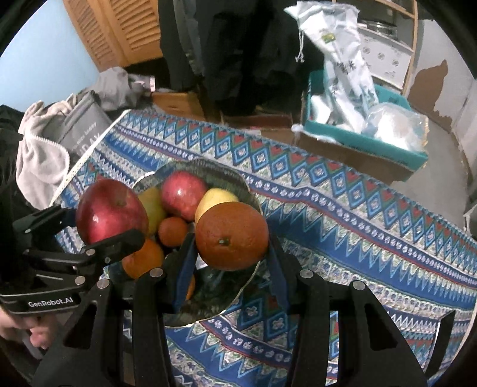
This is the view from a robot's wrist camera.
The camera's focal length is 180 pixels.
Between the orange near (148, 258) and the fruit near (232, 231), the one more in the foreground is the fruit.
Between the red apple near (182, 190) and the teal crate, the one more in the foreground is the red apple.
The real width of the fruit near (232, 231) is roughly 4.1 cm.
